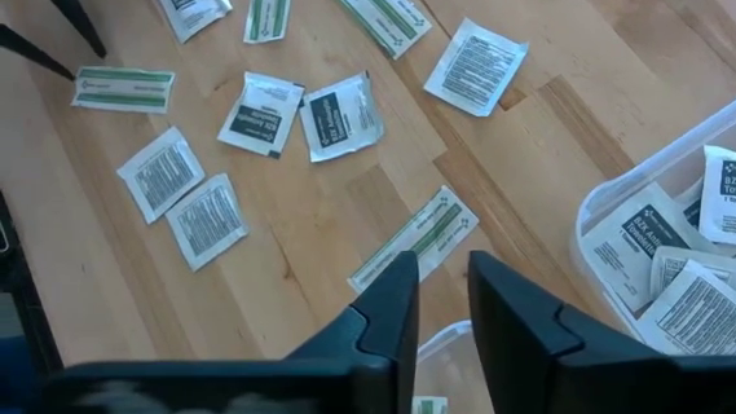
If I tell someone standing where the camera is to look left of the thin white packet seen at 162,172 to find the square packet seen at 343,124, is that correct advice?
No.
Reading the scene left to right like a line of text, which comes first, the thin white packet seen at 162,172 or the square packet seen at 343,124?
The thin white packet.
